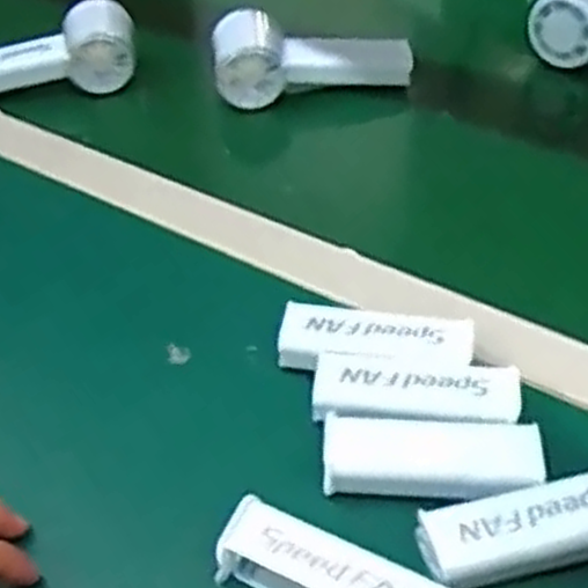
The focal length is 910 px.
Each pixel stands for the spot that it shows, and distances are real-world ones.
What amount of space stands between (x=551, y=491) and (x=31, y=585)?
0.797ft

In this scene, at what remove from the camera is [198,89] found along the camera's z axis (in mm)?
733

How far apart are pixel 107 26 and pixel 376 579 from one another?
49.1 centimetres

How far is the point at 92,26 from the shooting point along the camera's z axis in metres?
0.706

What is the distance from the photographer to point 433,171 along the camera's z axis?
0.786m

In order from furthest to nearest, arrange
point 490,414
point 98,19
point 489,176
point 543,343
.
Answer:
point 489,176
point 98,19
point 543,343
point 490,414

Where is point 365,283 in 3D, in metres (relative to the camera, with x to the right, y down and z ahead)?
(0.045, -0.007, 0.589)

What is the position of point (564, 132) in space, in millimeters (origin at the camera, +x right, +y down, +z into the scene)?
(216, -130, 752)

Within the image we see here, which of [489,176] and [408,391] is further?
[489,176]

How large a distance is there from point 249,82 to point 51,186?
6.78 inches

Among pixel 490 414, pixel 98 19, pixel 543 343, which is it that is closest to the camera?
pixel 490 414

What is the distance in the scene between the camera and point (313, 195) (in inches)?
31.19

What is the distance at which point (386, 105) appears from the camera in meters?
0.744

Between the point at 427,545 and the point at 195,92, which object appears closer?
the point at 427,545

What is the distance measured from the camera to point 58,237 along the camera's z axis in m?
0.614

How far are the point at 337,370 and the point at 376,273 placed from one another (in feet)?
0.397

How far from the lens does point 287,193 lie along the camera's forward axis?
0.788 meters

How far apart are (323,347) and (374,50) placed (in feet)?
0.939

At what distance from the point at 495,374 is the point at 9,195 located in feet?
1.195

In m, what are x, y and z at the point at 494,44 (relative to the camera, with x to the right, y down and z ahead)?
(0.243, -0.304, 1.127)

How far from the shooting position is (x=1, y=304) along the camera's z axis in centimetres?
59.4

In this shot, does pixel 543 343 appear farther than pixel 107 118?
No

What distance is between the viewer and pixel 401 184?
795 mm
